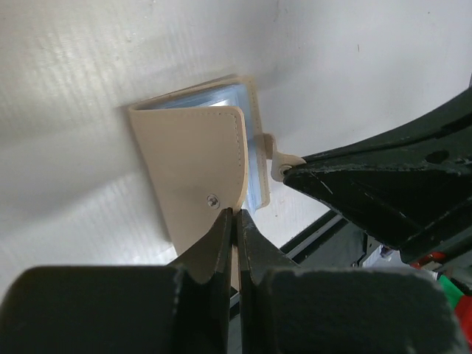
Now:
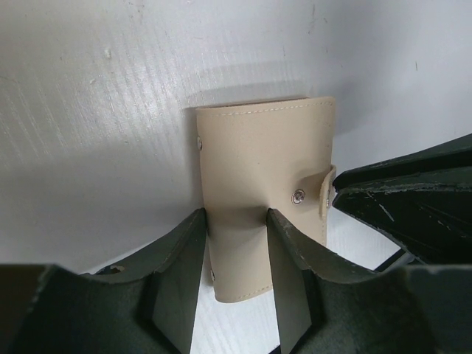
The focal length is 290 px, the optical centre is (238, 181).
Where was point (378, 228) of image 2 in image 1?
moved
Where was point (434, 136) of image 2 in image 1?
[371, 105]
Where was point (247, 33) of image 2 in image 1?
[227, 22]
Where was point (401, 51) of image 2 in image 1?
[344, 36]
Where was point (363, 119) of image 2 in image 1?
[315, 90]
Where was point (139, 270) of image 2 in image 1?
on the gripper
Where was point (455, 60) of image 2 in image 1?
[387, 43]
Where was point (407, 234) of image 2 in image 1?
moved
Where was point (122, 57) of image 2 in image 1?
[139, 42]
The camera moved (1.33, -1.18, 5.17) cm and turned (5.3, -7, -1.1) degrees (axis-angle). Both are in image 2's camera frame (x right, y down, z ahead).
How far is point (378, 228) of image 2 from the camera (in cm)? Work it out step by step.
In image 1: it moved, so can't triangulate
Depth by eye: about 14.7 cm
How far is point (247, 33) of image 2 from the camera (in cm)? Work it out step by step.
In image 1: (227, 22)
Lens distortion: small
Without the rotation = (227, 22) rotated by (-5.3, 7, 1.1) degrees = (265, 55)
Shift in y = 55 - 33 = 22 px
Pixels from centre = 55 - 181 = -126 px
Depth = (focal length * move down - pixels from centre * move ahead) / shift = (290 * (-1.18) - (-126) * 5.17) / 22 = (-342.2 - (-651.42)) / 22 = 309.22 / 22 = 14.1 cm
